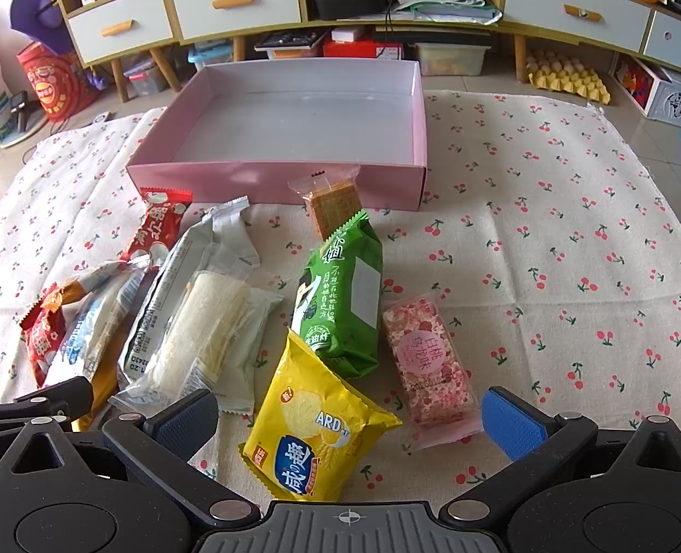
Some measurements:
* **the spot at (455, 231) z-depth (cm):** 30.0
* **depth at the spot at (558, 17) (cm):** 82.9
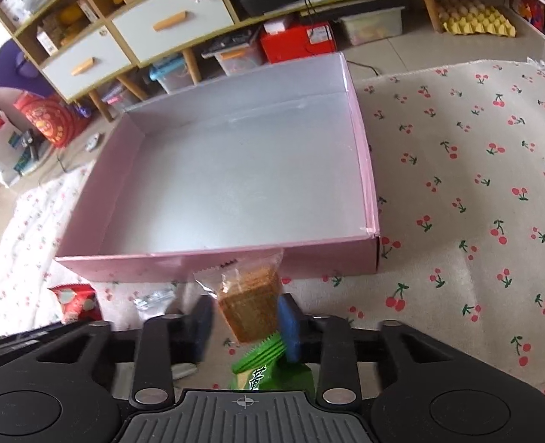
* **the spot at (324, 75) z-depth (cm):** 27.9
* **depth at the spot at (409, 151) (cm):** 23.2
